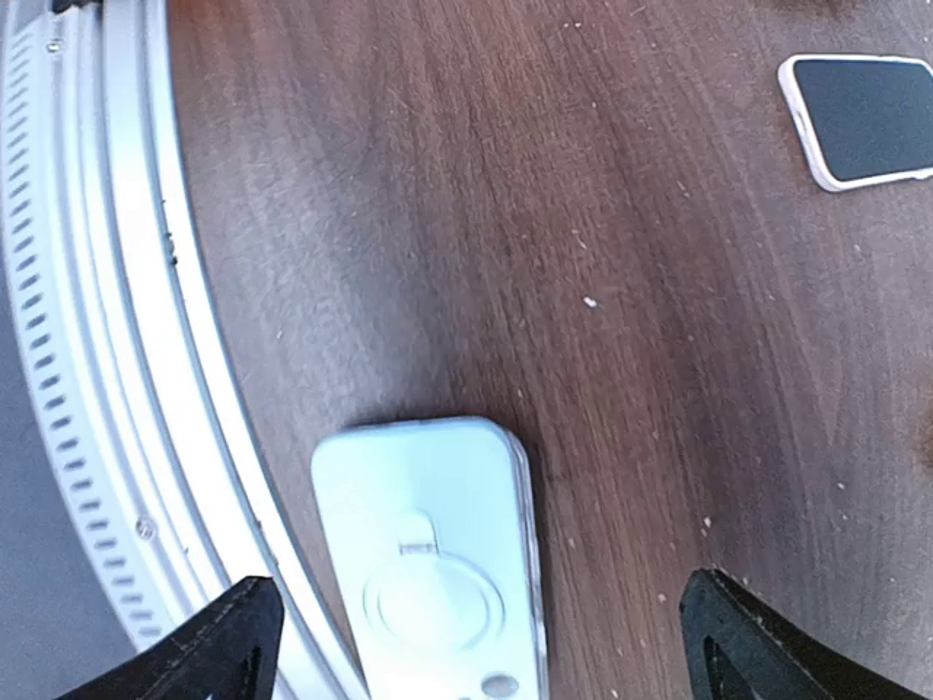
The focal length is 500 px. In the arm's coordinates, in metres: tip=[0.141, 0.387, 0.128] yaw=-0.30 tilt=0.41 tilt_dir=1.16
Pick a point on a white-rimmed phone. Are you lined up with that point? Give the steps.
White-rimmed phone: pixel (860, 108)
Going straight down, the gripper lands at: (471, 501)
Offset right in the picture ≈ 0.220 m
Offset up in the picture ≈ 0.180 m
Picture right, in the arm's axes = (cos(yaw), sin(yaw)) = (cos(-0.30), sin(-0.30)) = (0.955, -0.296)
Picture up, in the arm's axes = (-sin(yaw), cos(yaw)) = (0.296, 0.955)
Move = offset right × picture right + offset up × picture up = 0.220 × (0.955, -0.296) + 0.180 × (0.296, 0.955) = (0.263, 0.107) m
Target = tip + move = (0.141, 0.387) + (0.263, 0.107) = (0.404, 0.494) m
Length of the move = √(0.263² + 0.107²) = 0.284 m
Lined up (within 0.02 m)? 0.284 ≥ 0.02, so no
